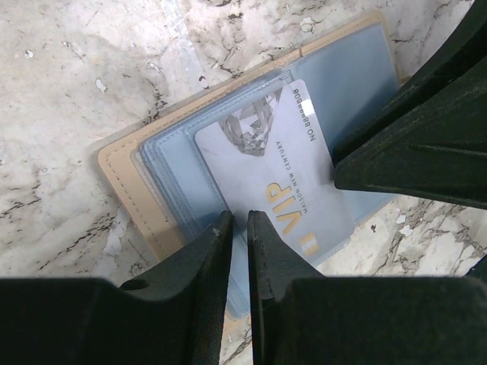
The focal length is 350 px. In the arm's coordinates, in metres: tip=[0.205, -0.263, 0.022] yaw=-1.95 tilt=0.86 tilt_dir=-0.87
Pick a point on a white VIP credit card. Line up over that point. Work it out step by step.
White VIP credit card: pixel (262, 147)
Spot straight below the gripper: (235, 216)
Error right in the image ≈ 0.012 m
Error up in the image ≈ 0.029 m
Image right, in the arm's axes = (cos(yaw), sin(yaw)) = (cos(-1.95), sin(-1.95)) = (-0.370, -0.929)
Image up, in the arm's axes = (-sin(yaw), cos(yaw)) = (0.929, -0.370)
Move = error right * image right + error up * image up = 0.012 * (-0.370, -0.929) + 0.029 * (0.929, -0.370) = (0.023, -0.022) m
Target = tip + move = (0.205, -0.263) + (0.023, -0.022) = (0.228, -0.285) m
Distance to move = sqrt(0.023^2 + (-0.022)^2) = 0.032 m
Lined up before moving (within 0.02 m)? 0.032 >= 0.02, so no
